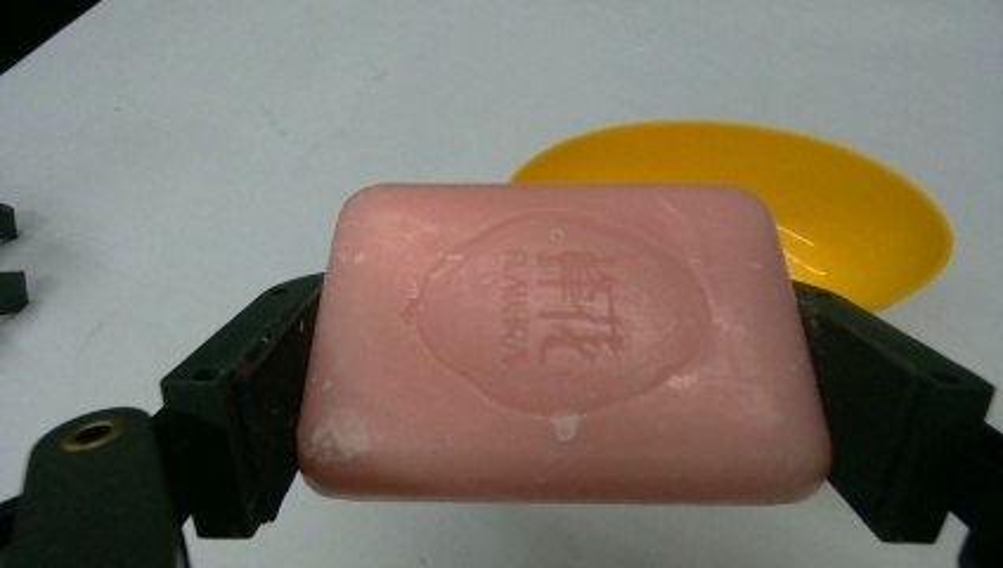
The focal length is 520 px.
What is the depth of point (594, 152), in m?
0.187
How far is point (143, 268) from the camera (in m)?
0.276
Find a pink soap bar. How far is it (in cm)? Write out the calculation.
Pixel: (559, 360)
Edge pixels: (315, 343), (803, 343)
Size in the image = 803 - 315 = 488 px
Actual size ≈ 7.1 cm
Distance = focal length × actual size / size in the image = 520 × 7.1 / 488 = 7.6 cm
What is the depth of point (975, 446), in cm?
6.2
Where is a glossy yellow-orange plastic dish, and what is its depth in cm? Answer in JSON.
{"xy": [862, 226], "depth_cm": 16.0}
